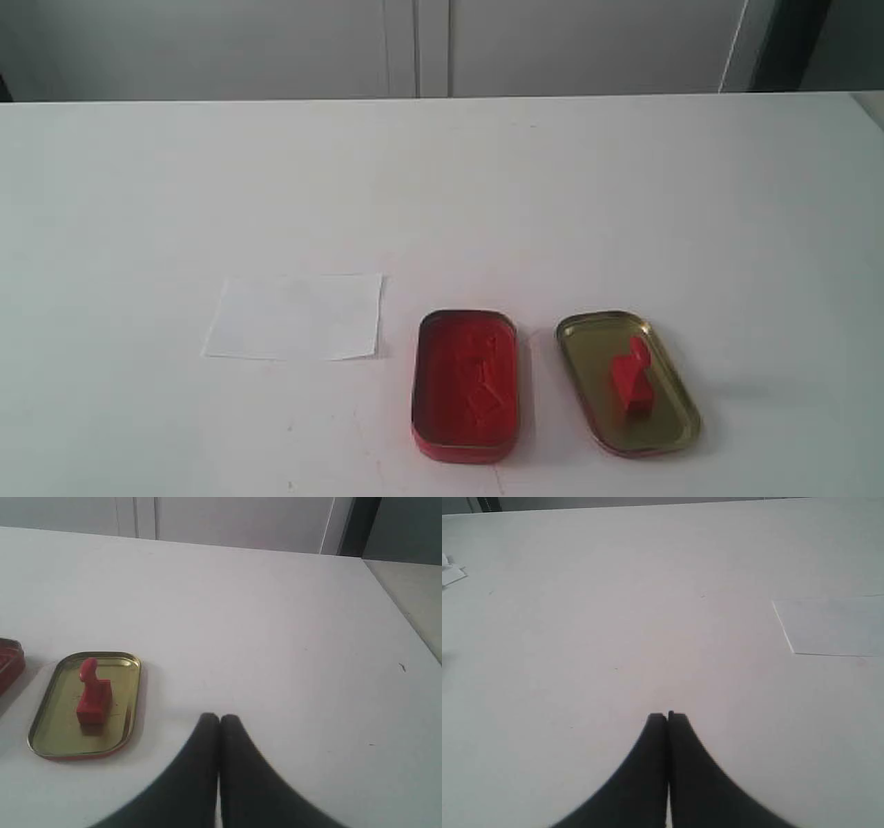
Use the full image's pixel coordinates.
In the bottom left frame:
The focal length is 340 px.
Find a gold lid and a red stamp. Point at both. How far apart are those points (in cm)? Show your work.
Gold lid: pixel (58, 735), depth: about 31.0 cm
Red stamp: pixel (90, 697), depth: about 31.9 cm
Offset in the image plane: about 4.1 cm
Depth offset = 31.9 - 31.0 = 0.9 cm
Total distance = sqrt(offset in the image plane^2 + depth offset^2) = sqrt(4.1^2 + 0.9^2) = 4.2 cm
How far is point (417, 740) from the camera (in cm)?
33.1
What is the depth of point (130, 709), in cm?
33.7
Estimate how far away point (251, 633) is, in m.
0.455
